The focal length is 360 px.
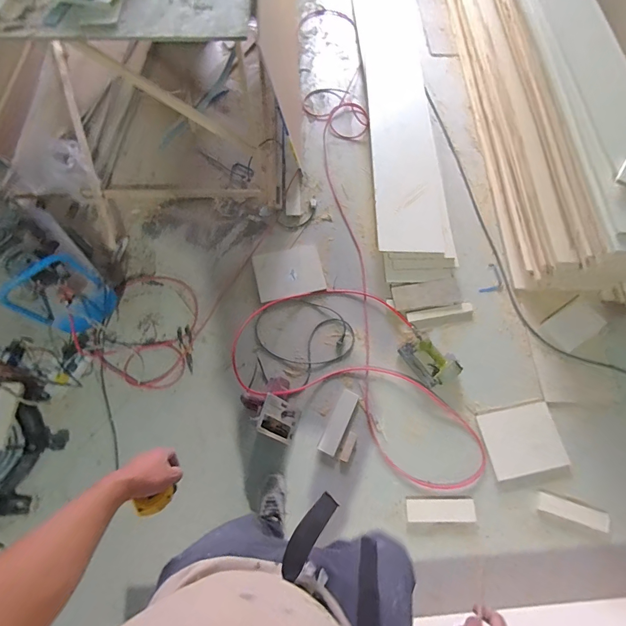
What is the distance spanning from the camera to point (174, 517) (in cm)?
129.3

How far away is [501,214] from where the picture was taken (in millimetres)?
1878

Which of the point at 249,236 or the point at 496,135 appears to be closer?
the point at 249,236

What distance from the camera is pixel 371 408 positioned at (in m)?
1.49

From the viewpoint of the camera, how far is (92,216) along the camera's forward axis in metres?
1.69

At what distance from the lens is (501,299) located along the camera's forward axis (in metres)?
1.69

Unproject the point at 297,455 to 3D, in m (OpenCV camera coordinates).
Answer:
(-0.059, 0.544, 1.388)

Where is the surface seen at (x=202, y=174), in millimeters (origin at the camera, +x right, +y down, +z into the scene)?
(-569, -713, 1877)

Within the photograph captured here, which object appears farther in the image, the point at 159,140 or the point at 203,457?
the point at 159,140

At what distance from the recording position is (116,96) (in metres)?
2.02

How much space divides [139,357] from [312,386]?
2.406 ft

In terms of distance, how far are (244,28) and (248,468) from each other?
1.43 metres

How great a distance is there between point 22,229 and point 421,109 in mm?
2043

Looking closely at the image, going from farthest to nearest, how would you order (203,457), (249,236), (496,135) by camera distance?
(496,135), (249,236), (203,457)

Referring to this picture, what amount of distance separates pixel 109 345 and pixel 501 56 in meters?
2.49

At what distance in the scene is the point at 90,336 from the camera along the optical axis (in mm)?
1502

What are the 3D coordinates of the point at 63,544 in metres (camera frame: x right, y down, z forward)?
(-0.280, 0.260, 0.407)

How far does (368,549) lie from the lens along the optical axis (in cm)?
71.0

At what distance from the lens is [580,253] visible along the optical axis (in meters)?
1.43

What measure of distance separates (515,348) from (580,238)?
0.51m

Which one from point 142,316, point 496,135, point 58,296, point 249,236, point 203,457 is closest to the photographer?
point 58,296

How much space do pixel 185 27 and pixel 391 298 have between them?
120.5cm

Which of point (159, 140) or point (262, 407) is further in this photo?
point (159, 140)
